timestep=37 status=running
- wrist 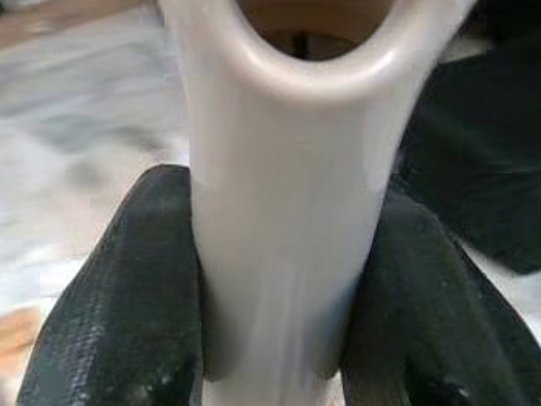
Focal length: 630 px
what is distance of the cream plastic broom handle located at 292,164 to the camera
~6.0 centimeters
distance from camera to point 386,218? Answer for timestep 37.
~7.8 centimeters
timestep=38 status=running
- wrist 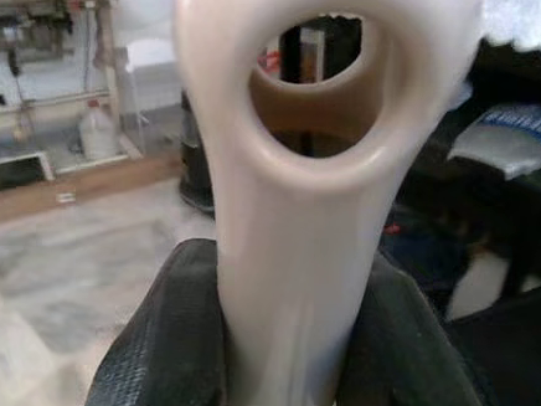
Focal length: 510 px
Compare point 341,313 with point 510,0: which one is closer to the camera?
point 341,313
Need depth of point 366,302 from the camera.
~7.8 centimeters
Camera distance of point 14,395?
~103.0 centimeters
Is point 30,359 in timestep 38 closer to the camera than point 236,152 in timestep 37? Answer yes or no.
no
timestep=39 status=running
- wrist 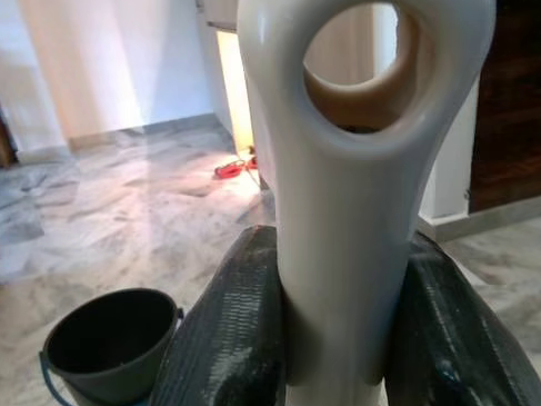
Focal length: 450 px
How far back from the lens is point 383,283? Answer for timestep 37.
~7.1 centimeters
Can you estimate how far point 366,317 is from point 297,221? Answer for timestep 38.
~2.4 centimeters
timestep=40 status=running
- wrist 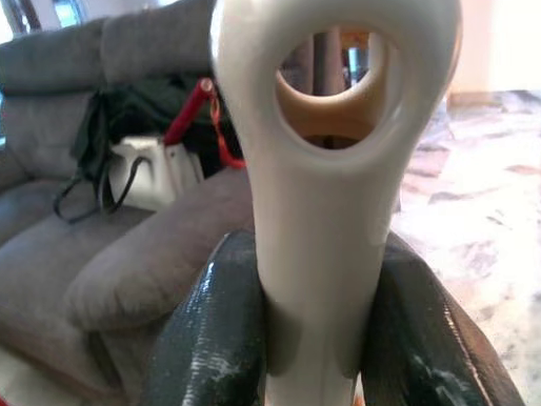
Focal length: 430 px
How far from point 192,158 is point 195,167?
~2.5 centimeters
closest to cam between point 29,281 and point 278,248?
point 278,248
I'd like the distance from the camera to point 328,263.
~6.3 centimeters
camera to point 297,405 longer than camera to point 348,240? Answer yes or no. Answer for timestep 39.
yes
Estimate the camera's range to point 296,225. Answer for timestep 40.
~6.1 centimeters
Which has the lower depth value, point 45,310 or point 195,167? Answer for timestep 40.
point 45,310
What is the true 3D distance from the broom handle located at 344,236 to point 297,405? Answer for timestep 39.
~4.2 centimeters
